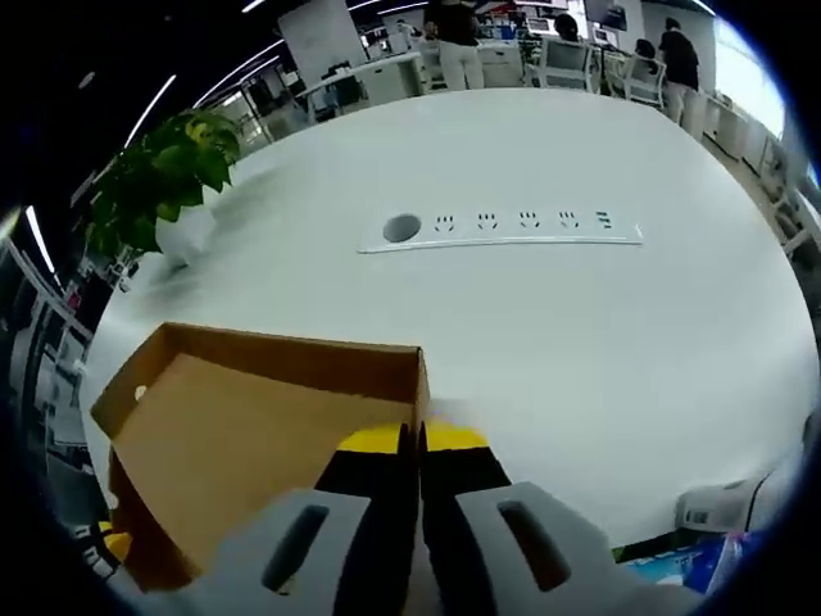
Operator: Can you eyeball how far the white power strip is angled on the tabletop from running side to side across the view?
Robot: Roughly 9°.
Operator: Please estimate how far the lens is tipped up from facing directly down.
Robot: Roughly 35°.
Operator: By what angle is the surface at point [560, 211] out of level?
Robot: Roughly 0°.
